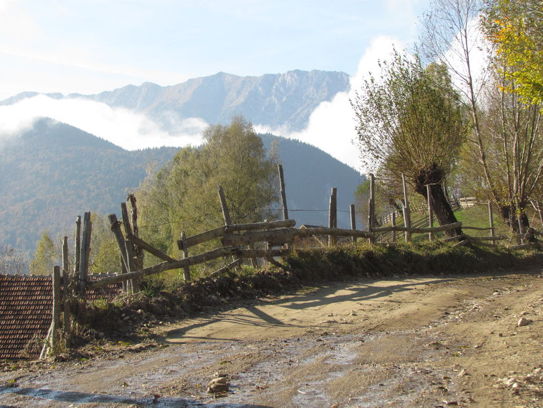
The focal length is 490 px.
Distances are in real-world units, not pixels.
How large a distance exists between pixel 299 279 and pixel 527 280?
6127 millimetres

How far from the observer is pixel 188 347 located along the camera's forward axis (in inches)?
248

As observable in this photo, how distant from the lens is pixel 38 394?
4.59 meters

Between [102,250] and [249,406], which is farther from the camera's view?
[102,250]

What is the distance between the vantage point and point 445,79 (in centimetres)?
1806

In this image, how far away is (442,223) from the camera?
18.1 metres

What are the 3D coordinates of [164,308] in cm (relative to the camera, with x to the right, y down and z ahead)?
(-178, 174, 813)

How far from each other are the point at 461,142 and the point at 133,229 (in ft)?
41.2

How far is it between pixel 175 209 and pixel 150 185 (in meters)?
12.7

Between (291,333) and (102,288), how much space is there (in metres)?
3.73

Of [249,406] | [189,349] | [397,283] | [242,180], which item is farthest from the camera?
[242,180]

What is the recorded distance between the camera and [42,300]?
11.5m

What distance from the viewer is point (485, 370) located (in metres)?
4.43

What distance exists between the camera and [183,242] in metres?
9.55

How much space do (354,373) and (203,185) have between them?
103ft

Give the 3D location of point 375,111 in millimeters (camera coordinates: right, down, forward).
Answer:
(3869, -3419, 18188)

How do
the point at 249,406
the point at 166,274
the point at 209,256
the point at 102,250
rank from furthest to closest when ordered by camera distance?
the point at 102,250 → the point at 166,274 → the point at 209,256 → the point at 249,406

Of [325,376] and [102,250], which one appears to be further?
[102,250]

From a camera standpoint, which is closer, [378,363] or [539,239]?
[378,363]

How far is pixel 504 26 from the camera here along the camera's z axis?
42.3 feet

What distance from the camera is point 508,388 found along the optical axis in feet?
12.7

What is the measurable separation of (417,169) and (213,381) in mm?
14524

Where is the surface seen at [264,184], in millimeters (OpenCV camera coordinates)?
(-558, -1496, 37906)
